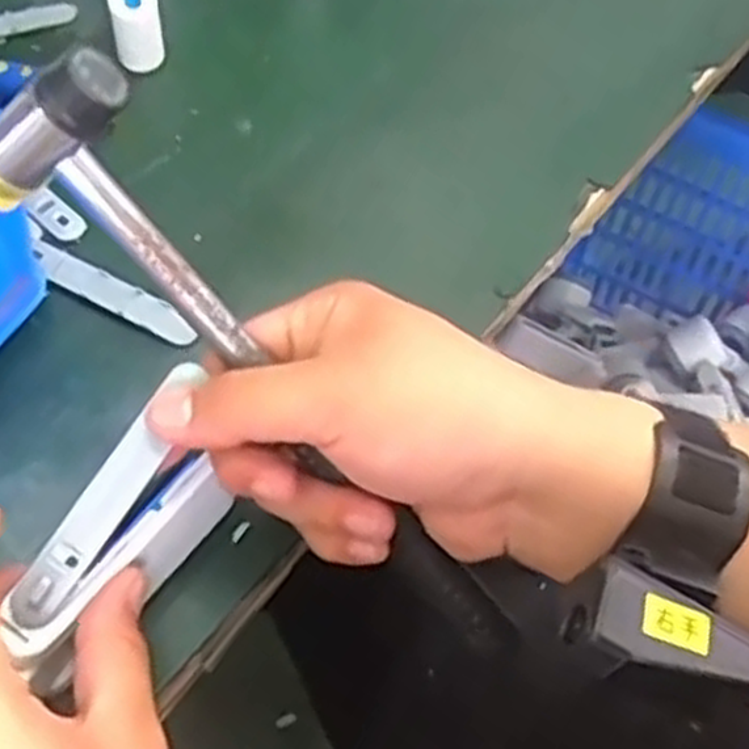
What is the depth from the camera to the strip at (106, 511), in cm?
32.9
